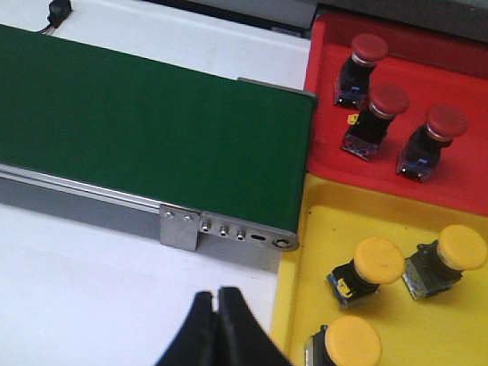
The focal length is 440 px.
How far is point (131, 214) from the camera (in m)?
0.415
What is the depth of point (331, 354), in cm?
29.1
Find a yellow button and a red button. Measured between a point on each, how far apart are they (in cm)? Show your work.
Yellow button: at (352, 341), depth: about 29.4 cm
Red button: at (368, 46), depth: about 45.1 cm
Offset in the image plane: about 26.0 cm
Depth offset = 45.1 - 29.4 = 15.7 cm
Distance = sqrt(offset in the image plane^2 + depth offset^2) = sqrt(26.0^2 + 15.7^2) = 30.4 cm
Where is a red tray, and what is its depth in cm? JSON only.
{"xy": [442, 69], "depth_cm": 55.9}
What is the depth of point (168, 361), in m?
0.080
